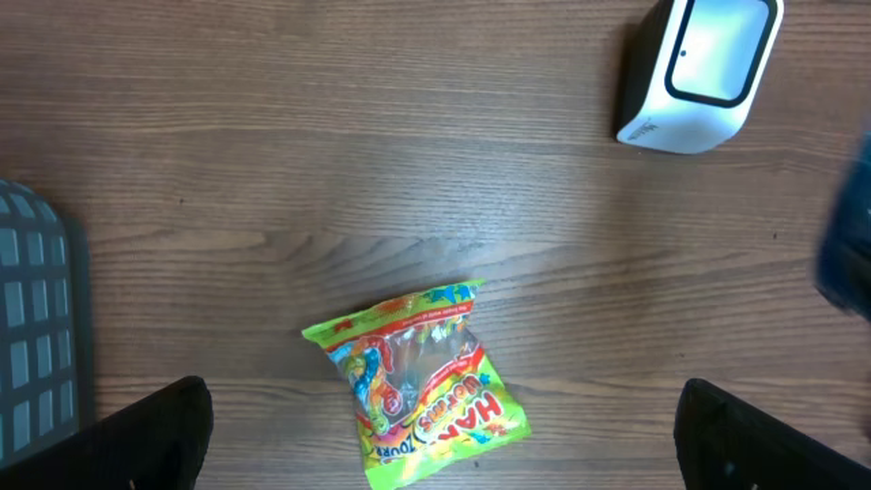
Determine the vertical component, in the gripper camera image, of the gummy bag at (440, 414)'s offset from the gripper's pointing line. 205 millimeters down
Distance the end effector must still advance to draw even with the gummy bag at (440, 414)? 188 millimeters
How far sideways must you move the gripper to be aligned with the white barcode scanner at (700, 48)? 203 millimeters to the right
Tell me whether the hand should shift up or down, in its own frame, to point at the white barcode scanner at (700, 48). up
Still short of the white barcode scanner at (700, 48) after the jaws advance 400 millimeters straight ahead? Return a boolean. false
